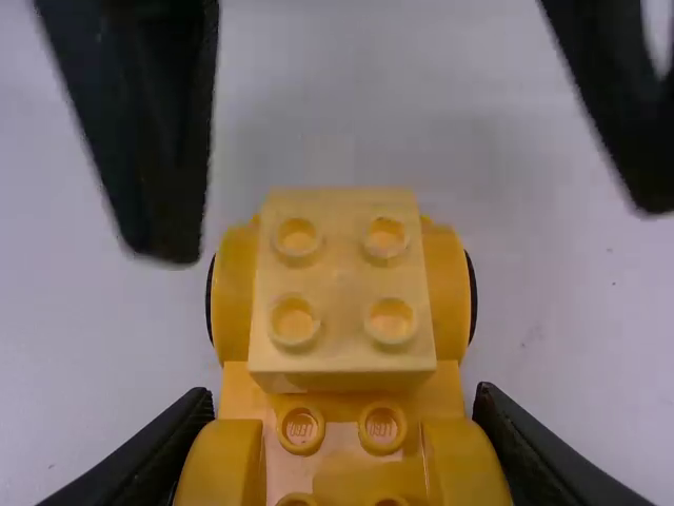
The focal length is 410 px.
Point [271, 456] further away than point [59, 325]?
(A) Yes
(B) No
B
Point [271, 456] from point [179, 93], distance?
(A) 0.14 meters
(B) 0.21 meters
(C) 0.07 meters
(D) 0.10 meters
C
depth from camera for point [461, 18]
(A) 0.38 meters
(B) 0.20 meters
B
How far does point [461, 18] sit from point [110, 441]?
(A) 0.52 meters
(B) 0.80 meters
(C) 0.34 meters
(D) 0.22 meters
D
